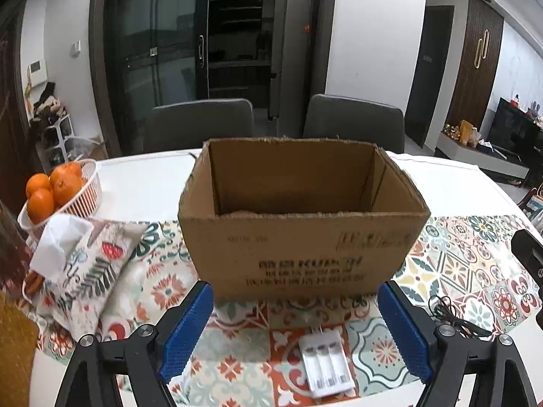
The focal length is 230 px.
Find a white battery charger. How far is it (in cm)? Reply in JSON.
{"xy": [327, 363], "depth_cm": 21.7}
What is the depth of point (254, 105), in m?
2.897
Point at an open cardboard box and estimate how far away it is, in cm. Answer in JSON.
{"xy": [304, 251], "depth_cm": 20.7}
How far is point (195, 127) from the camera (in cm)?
60.4
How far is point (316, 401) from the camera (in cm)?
19.1
